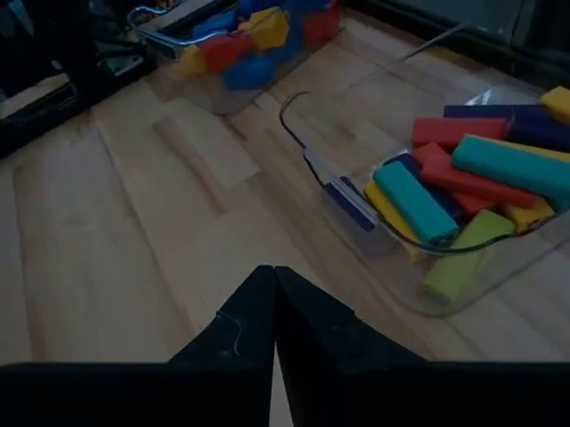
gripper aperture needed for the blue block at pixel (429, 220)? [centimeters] ~2.6cm.
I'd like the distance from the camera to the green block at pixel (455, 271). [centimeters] ~26.0cm.
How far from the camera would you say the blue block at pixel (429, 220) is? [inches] ~10.7in.
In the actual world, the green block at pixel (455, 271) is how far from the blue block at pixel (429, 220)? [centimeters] ~3.8cm.
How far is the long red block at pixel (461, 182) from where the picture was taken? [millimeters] ~285mm.
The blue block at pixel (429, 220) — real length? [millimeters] ~76mm.
